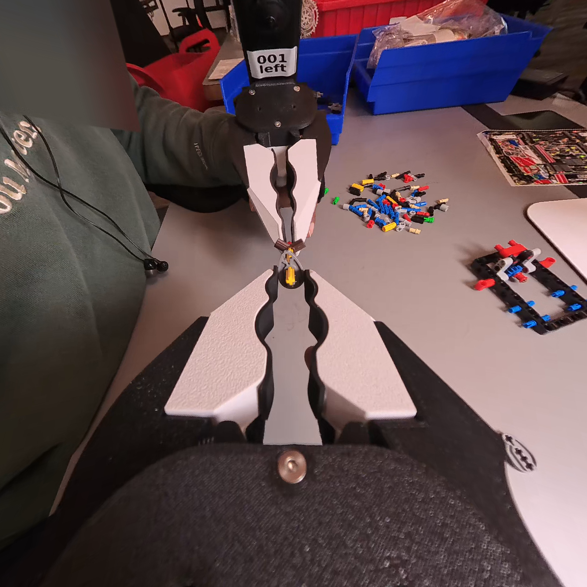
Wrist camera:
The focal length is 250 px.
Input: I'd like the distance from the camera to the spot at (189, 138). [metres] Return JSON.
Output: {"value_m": 0.334}
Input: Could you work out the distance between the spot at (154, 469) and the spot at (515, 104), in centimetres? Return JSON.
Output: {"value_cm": 76.3}
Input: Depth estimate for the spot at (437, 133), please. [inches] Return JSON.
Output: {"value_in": 17.6}
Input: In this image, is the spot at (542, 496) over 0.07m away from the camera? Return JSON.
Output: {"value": true}
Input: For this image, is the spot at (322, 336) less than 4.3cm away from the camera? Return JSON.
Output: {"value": false}
